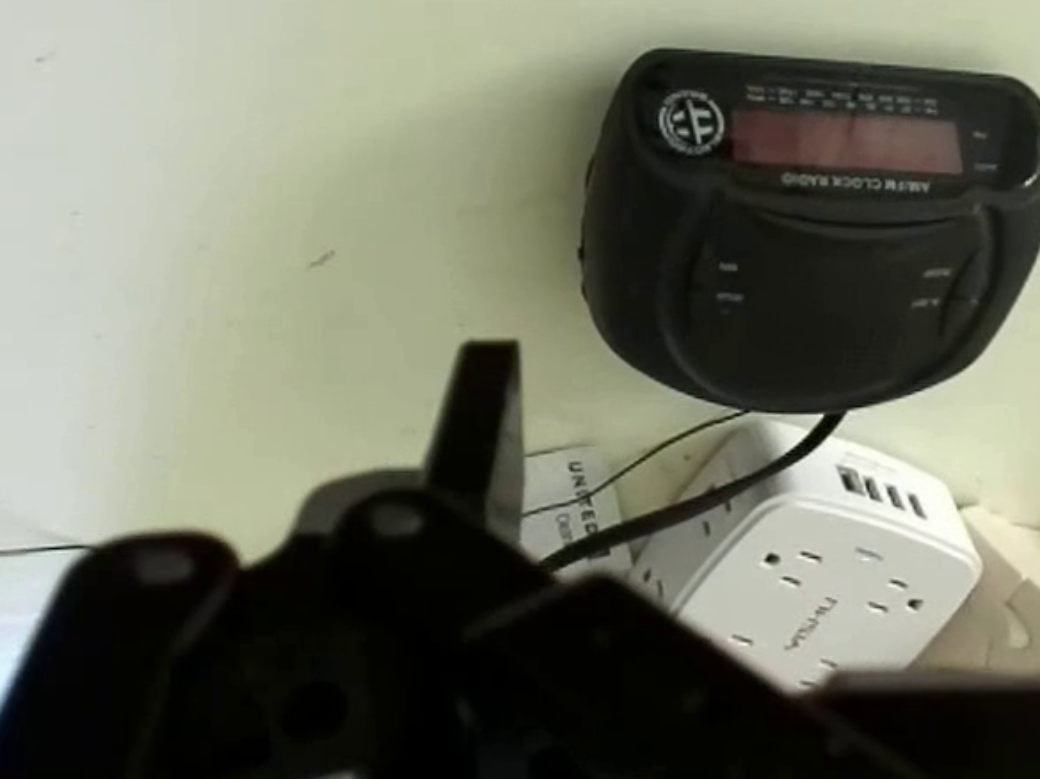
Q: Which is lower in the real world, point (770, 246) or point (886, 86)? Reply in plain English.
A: It's point (886, 86).
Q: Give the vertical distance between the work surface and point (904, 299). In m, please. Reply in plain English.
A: It's 0.049 metres up.
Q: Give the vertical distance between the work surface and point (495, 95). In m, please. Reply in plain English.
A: Its height is 0.000 metres.
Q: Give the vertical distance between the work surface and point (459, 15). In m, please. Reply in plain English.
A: Its height is 0.000 metres.
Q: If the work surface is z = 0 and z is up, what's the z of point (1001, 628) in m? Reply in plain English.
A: Its height is 0.040 metres.
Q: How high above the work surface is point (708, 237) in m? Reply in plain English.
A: Its height is 0.046 metres.
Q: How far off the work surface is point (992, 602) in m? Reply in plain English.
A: Its height is 0.032 metres.
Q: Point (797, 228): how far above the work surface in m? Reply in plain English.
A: Its height is 0.048 metres.
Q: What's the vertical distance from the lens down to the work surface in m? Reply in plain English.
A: It's 0.341 metres up.
